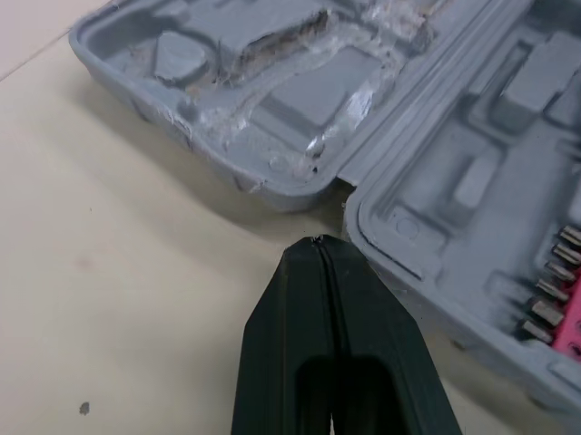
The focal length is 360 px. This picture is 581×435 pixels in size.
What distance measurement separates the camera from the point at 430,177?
0.136m

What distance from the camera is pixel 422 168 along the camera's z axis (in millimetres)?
137

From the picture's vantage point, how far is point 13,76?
17.5 cm

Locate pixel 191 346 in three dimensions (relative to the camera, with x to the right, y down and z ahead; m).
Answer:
(-0.033, 0.042, 0.117)

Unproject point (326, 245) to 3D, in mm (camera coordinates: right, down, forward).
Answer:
(8, 6, 83)

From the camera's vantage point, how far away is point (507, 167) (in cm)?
14.3

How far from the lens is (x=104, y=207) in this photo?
0.141 m

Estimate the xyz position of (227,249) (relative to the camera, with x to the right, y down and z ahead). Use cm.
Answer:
(-2.3, 1.2, 13.3)

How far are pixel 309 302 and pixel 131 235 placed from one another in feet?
0.317

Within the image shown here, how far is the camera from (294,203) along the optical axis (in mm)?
120

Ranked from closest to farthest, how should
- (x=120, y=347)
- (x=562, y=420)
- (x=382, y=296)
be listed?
1. (x=382, y=296)
2. (x=562, y=420)
3. (x=120, y=347)

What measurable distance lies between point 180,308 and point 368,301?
0.080 metres

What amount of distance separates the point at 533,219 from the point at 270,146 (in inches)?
4.08

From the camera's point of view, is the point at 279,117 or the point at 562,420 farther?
the point at 279,117

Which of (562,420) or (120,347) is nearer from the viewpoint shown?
(562,420)

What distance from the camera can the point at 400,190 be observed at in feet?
0.424

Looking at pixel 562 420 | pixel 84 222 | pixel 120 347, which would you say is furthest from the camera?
pixel 84 222

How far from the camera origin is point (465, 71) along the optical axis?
150 mm

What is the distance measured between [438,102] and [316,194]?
0.218 feet

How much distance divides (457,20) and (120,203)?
170mm

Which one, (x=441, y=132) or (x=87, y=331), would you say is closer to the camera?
(x=87, y=331)

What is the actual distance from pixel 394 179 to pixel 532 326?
6.2 cm

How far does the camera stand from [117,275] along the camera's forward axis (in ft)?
0.420
